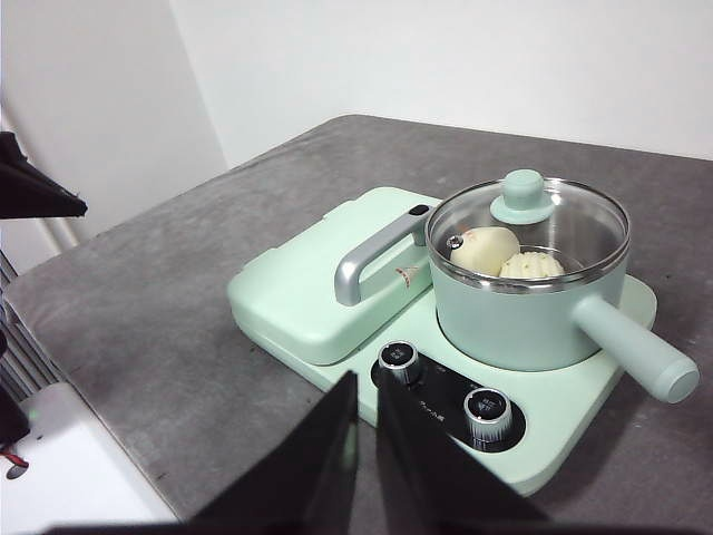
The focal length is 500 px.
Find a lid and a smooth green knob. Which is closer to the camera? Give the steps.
Lid: at (558, 217), depth ≈ 41.8 cm
Smooth green knob: at (524, 203), depth ≈ 37.7 cm
Comparison: 37.7 < 41.8
Closer to the camera: smooth green knob
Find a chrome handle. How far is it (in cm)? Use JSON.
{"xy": [409, 223], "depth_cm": 47.5}
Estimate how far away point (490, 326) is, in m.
0.381
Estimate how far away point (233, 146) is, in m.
1.678
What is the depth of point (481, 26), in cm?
84.4
